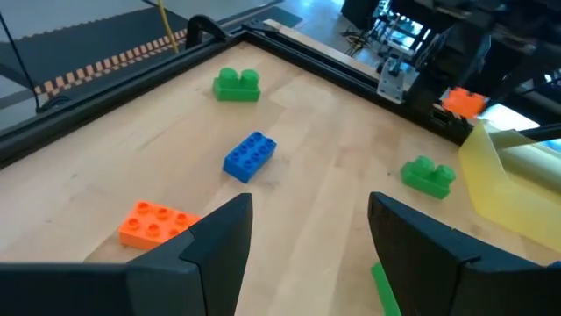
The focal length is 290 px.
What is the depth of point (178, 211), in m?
0.238
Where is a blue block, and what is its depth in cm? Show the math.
Location: (250, 154)
Edges: (237, 145), (260, 167)
Span in the image = √((260 - 237)² + (167 - 145)²) = 32 px
Actual span ≈ 3.5 cm
Depth = focal length × actual span / span in the image = 290 × 3.5 / 32 = 31.7 cm
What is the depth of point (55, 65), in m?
1.563
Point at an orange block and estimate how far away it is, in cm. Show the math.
Location: (465, 104)
Edges: (448, 97), (482, 109)
Span in the image = √((482 - 448)² + (109 - 97)²) = 36 px
Actual span ≈ 3.6 cm
Depth = focal length × actual span / span in the image = 290 × 3.6 / 36 = 29.0 cm
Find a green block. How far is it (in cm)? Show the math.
Location: (234, 88)
Edges: (213, 83), (258, 85)
Span in the image = √((258 - 213)² + (85 - 83)²) = 45 px
Actual span ≈ 6.2 cm
Depth = focal length × actual span / span in the image = 290 × 6.2 / 45 = 40.0 cm
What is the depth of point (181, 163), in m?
0.299
